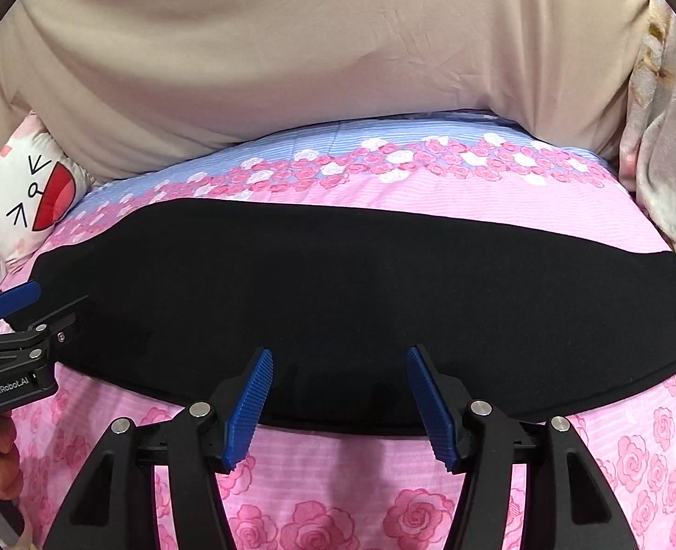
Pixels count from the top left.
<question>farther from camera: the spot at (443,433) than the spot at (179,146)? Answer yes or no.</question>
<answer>no</answer>
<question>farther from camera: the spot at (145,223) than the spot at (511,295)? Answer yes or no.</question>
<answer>yes</answer>
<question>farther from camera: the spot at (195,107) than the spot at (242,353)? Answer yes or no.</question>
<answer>yes</answer>
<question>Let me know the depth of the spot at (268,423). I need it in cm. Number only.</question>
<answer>13.5</answer>
